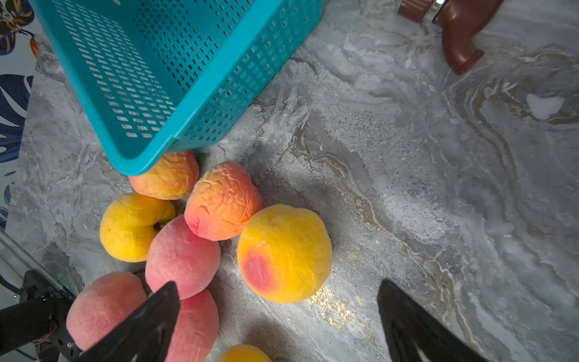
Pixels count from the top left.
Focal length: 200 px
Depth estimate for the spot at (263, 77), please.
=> I'd estimate 21.3 cm.
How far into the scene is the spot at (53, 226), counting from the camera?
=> Depth: 39.0 cm.
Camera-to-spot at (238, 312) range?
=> 24.1 cm from the camera.
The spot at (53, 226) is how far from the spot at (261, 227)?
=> I get 48.2 cm.
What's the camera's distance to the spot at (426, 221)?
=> Depth: 18.0 cm.
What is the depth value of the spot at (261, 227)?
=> Somewhere near 16.3 cm.
